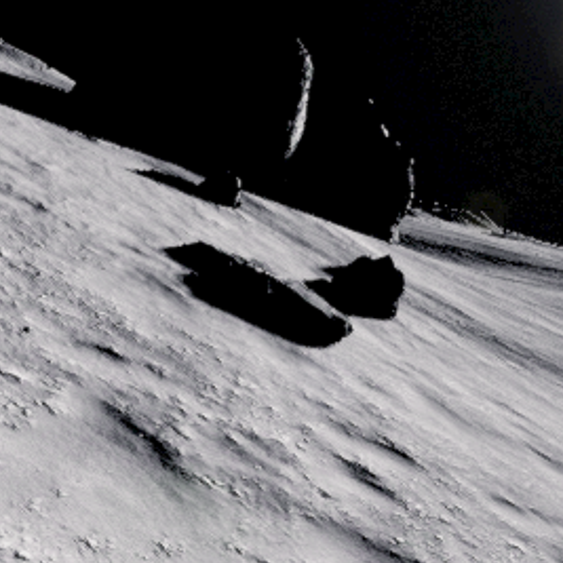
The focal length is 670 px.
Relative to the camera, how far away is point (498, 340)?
21666 millimetres

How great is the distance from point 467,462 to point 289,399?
2.31m

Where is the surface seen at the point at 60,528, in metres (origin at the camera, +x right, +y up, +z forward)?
(-1.00, -1.17, 3.46)

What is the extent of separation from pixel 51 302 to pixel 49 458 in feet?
8.57

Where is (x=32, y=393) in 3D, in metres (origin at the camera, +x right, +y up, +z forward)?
(-1.50, -0.71, 4.65)

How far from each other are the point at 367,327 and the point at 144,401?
813 cm

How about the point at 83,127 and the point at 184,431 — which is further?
the point at 83,127

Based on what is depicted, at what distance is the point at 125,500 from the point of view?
3891 mm

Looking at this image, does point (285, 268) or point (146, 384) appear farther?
point (285, 268)

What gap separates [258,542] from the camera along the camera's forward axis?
4.02 m

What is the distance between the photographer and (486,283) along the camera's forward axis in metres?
41.2

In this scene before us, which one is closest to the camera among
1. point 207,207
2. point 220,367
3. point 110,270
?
point 220,367

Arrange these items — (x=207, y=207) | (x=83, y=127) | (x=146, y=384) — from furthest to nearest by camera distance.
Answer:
(x=83, y=127) → (x=207, y=207) → (x=146, y=384)

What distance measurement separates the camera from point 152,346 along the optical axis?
641cm

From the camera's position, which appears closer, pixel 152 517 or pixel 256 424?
pixel 152 517

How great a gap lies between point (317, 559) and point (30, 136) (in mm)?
13517

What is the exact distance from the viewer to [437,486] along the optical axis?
20.4 feet

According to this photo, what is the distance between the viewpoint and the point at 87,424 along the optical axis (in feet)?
14.9

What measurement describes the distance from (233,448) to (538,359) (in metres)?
18.6

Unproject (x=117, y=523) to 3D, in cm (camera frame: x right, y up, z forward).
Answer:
(-79, -124, 366)

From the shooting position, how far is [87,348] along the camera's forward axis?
5.72 m

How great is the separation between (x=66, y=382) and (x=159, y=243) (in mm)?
6112

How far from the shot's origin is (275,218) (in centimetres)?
2416
